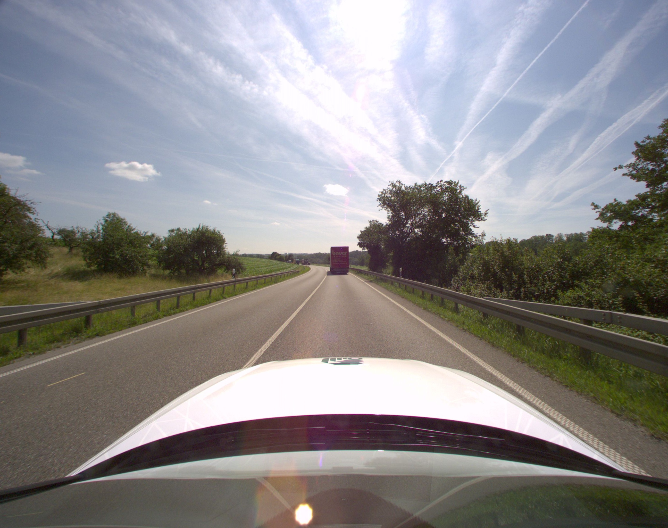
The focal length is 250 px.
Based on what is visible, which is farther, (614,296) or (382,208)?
(382,208)

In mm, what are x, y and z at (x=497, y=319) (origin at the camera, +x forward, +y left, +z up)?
(5577, -3550, -1256)

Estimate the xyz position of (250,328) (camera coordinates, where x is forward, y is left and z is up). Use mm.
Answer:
(5993, 2112, -1565)

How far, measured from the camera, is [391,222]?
23812 millimetres

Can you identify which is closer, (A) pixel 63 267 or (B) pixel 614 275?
(B) pixel 614 275

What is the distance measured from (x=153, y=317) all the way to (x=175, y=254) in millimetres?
26551

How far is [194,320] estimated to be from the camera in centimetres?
702

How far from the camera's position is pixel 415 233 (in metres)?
21.6

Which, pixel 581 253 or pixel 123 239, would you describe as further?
pixel 123 239

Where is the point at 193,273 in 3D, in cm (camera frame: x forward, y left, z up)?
(3087, 1796, -132)

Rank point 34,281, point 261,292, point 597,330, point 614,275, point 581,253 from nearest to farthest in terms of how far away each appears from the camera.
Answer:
point 597,330
point 614,275
point 581,253
point 261,292
point 34,281

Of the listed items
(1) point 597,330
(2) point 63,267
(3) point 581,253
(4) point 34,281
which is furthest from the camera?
(2) point 63,267

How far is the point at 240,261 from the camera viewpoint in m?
36.5

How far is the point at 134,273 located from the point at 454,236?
33.8 meters

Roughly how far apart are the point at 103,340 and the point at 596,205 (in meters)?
34.2

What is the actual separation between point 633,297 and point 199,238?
116 feet

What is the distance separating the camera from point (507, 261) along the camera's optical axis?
10.8m

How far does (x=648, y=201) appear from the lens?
2216cm

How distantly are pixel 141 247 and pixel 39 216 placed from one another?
12.9 meters

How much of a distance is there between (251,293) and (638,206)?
32.5m

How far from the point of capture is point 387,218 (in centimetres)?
2702

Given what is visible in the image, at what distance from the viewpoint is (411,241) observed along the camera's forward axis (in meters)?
22.8

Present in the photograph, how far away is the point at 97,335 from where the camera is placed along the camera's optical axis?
5.69 m
